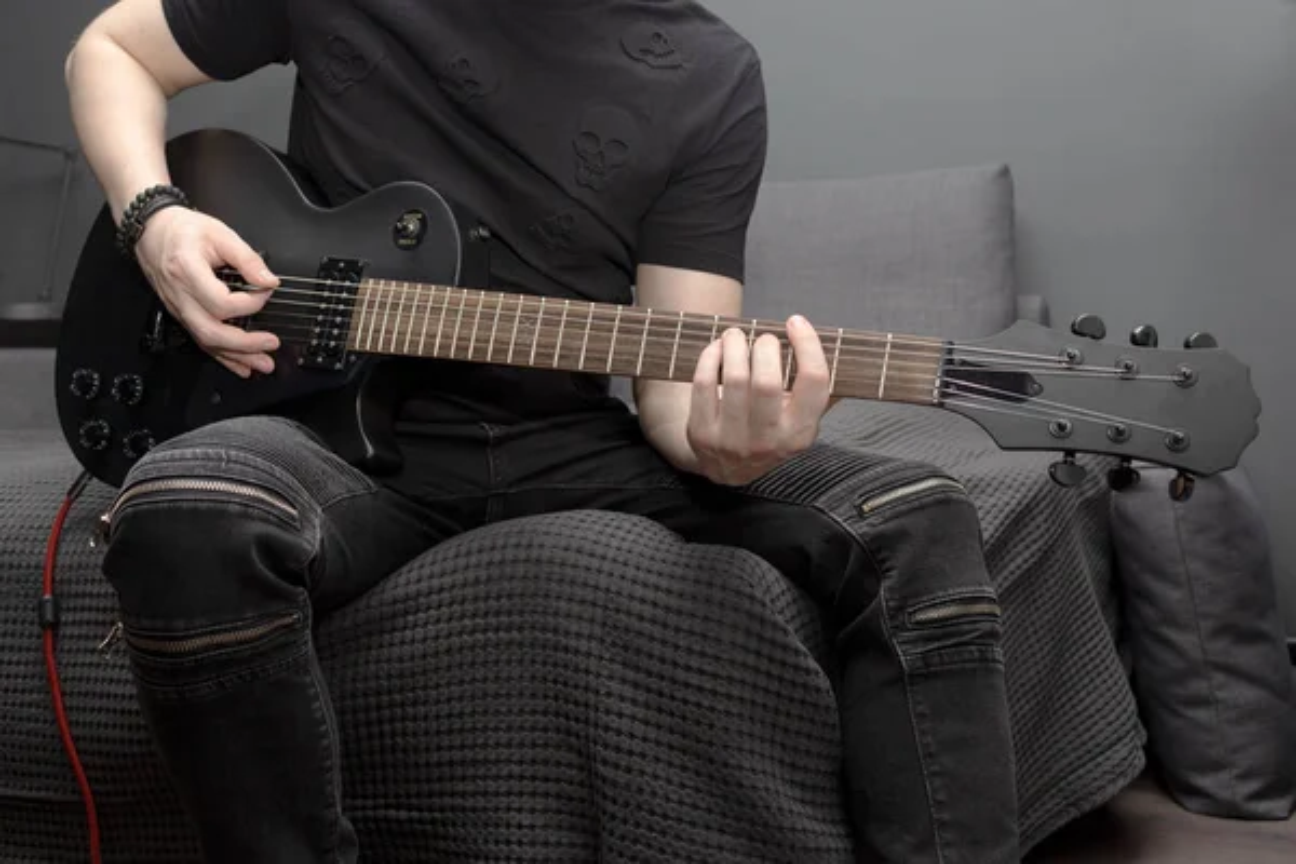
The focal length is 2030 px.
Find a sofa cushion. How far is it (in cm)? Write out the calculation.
Location: (888, 251)
Edges: (748, 253), (1014, 251)
Span in pixels = √((1014 - 748)² + (253 - 251)²) = 266 px
Physical span ≈ 31.6 cm
Depth = focal length · physical span / span in pixels = 2030 · 31.6 / 266 = 241.2 cm
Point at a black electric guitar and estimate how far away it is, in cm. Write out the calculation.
Location: (437, 312)
Edges: (74, 294), (1258, 407)
Span in pixels = √((1258 - 74)² + (407 - 294)²) = 1189 px
Physical span ≈ 96.4 cm
Depth = focal length · physical span / span in pixels = 2030 · 96.4 / 1189 = 164.6 cm
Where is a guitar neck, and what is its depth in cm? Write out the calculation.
Location: (618, 340)
Edges: (351, 318), (938, 370)
Span in pixels = √((938 - 351)² + (370 - 318)²) = 589 px
Physical span ≈ 46.5 cm
Depth = focal length · physical span / span in pixels = 2030 · 46.5 / 589 = 160.3 cm
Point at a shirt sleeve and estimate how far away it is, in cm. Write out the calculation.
Location: (713, 191)
Edges: (681, 268), (759, 63)
Span in pixels = √((759 - 681)² + (268 - 63)²) = 219 px
Physical span ≈ 19.1 cm
Depth = focal length · physical span / span in pixels = 2030 · 19.1 / 219 = 177.0 cm
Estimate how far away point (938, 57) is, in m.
2.590
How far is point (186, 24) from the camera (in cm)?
180.9
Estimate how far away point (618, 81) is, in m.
1.754
